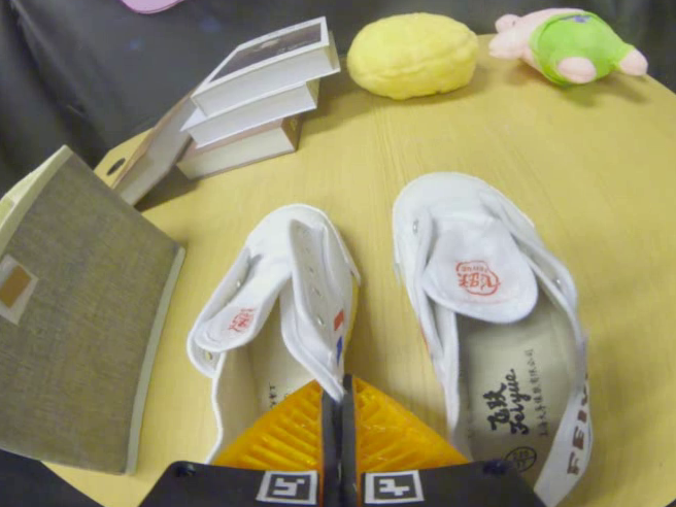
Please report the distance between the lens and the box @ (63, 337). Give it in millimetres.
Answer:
184 mm
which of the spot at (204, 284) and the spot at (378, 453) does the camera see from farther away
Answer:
the spot at (204, 284)
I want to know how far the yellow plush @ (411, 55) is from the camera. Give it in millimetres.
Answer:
298 mm
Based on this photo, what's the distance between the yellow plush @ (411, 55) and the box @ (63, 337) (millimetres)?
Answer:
441 mm
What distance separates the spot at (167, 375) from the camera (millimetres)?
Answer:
245 mm
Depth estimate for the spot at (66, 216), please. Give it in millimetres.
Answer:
202 mm
